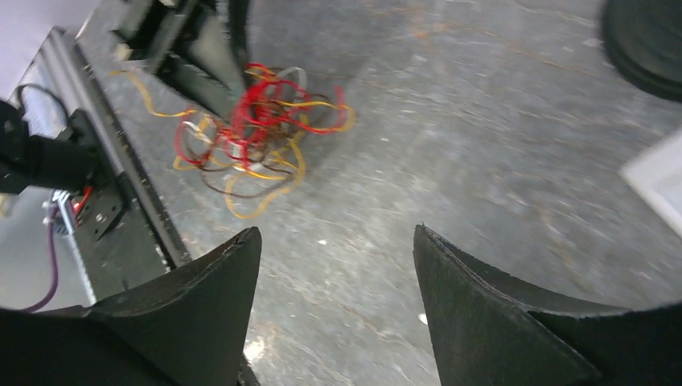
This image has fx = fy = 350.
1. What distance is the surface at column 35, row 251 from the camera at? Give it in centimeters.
Approx. 49.1 centimeters.
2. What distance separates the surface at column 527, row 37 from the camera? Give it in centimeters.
Approx. 23.9 centimeters.
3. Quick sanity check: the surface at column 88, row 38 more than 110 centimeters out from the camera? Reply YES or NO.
NO.
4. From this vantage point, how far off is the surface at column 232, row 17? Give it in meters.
Approx. 0.227 meters.
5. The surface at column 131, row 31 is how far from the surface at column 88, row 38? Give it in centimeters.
Approx. 42.7 centimeters.
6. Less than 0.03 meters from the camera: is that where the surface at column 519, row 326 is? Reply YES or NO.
NO.
